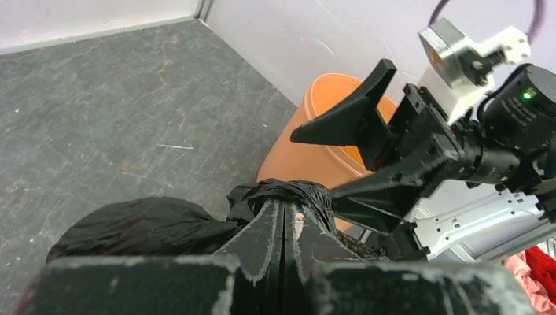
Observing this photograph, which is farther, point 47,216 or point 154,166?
point 154,166

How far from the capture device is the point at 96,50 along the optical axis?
27.60 inches

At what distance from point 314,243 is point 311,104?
0.433m

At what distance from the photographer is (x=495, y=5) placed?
2.018 ft

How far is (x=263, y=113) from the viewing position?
82.9cm

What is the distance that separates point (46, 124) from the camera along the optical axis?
0.556 meters

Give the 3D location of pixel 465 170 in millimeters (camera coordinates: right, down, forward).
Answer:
(167, 12, 296)

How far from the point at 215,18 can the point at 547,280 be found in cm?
116.0

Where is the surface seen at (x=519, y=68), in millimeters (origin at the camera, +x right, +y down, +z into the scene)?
(205, -75, 278)

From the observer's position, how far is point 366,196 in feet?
0.896

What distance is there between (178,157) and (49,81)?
26.0 cm

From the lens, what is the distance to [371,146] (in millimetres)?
340

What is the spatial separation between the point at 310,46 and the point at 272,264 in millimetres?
841

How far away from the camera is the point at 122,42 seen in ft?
2.460

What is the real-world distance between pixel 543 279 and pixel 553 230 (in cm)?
24.6

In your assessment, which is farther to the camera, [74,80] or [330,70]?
[330,70]

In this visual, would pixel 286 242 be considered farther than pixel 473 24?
No

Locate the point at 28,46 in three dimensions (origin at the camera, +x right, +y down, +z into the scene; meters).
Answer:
(-0.459, -0.205, 0.631)

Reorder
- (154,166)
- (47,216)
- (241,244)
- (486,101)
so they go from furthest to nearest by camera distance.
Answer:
(154,166)
(47,216)
(486,101)
(241,244)

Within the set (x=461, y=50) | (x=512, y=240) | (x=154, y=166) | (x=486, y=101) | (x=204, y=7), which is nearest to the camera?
(x=461, y=50)

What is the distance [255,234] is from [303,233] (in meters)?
0.013

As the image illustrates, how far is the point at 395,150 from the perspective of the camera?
0.321 meters

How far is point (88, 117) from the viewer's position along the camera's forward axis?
59.9 centimetres
